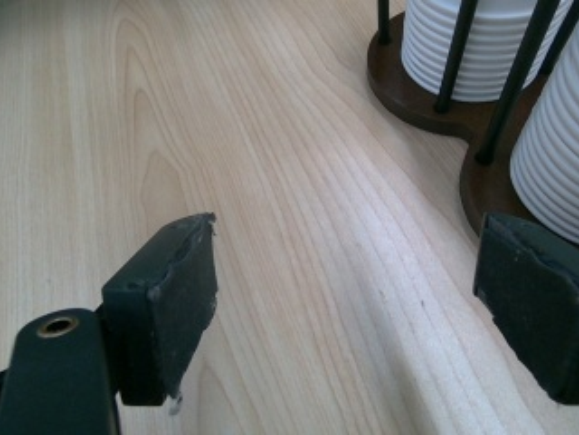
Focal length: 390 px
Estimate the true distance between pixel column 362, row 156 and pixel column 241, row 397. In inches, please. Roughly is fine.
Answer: about 5 inches
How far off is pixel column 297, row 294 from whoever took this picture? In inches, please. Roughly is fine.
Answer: about 7 inches
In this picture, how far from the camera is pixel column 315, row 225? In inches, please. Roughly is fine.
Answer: about 8 inches
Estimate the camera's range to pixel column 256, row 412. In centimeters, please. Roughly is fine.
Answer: about 15 centimeters
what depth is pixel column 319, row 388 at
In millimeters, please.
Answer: about 154 millimeters
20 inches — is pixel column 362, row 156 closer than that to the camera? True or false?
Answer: true
